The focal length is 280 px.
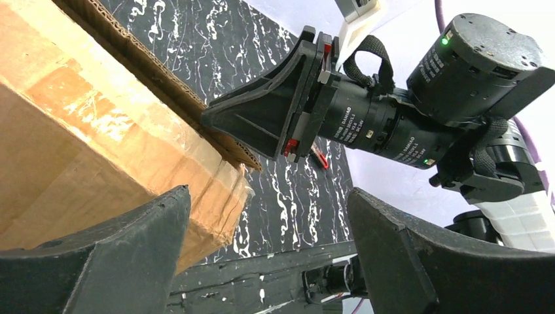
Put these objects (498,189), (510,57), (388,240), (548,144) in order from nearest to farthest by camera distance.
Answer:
(388,240)
(510,57)
(498,189)
(548,144)

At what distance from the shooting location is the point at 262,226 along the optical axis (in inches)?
23.63

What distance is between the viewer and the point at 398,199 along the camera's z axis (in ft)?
2.870

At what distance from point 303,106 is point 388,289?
0.149 m

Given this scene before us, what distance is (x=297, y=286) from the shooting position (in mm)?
619

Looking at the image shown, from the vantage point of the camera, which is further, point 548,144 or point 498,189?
point 548,144

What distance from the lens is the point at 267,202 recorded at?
0.633 meters

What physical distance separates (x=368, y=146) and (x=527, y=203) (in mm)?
188

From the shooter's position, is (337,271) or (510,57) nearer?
(510,57)

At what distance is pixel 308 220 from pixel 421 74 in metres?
0.562

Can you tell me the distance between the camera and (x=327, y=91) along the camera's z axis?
203 mm

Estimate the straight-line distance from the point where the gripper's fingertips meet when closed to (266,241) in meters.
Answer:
0.472

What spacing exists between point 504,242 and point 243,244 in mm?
408

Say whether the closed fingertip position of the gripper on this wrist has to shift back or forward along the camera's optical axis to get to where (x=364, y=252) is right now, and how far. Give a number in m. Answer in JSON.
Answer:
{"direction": "back", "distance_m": 0.027}

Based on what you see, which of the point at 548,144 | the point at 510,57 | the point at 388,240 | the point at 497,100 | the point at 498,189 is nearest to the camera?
the point at 388,240

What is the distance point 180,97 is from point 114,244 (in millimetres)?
204

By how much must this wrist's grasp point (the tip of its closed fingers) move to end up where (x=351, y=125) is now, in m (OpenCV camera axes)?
(0.066, -0.045, 0.078)

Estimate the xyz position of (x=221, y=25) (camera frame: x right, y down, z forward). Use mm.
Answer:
(-127, -335, 705)

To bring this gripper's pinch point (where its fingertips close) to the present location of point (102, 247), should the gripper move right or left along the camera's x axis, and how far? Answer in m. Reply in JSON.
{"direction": "left", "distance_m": 0.042}

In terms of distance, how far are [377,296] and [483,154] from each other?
0.181 m

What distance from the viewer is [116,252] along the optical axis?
8.0 cm

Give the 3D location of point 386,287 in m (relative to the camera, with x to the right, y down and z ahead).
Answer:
(0.040, 0.045, 0.099)

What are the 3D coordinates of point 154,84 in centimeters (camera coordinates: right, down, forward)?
(-10.8, -6.9, 25.8)

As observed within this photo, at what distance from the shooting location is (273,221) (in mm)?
628

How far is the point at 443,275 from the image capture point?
0.216 ft

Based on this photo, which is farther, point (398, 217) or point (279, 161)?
point (279, 161)

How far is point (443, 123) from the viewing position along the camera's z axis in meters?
0.210
